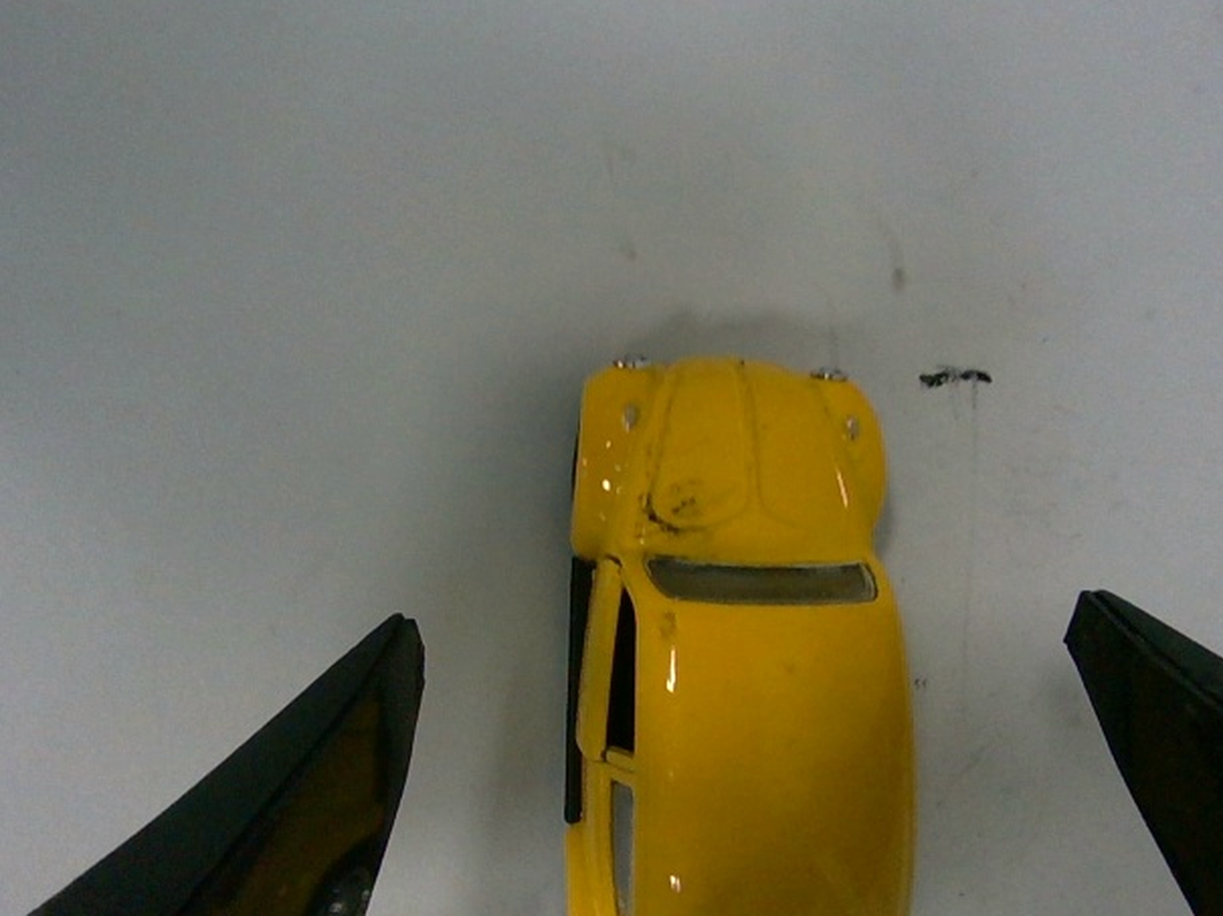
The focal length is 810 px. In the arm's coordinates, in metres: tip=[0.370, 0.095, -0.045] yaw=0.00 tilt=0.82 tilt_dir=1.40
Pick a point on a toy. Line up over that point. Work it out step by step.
Toy: pixel (738, 635)
Spot straight below the gripper: (710, 621)
Offset right in the picture ≈ 0.002 m
Offset up in the picture ≈ -0.002 m
Picture right, in the arm's axes = (cos(yaw), sin(yaw)) = (cos(0.00), sin(0.00)) = (1.000, 0.000)
Picture up, in the arm's axes = (-sin(yaw), cos(yaw)) = (0.000, 1.000)
Move = offset right × picture right + offset up × picture up = 0.002 × (1.000, 0.000) + (-0.002) × (0.000, 1.000) = (0.002, -0.002) m
Goal = tip + move = (0.370, 0.095) + (0.002, -0.002) = (0.372, 0.093) m
Distance to move = √(0.002² + (-0.002)²) = 0.003 m
Lined up to begin with (within 0.02 m)? 0.003 < 0.02, so yes
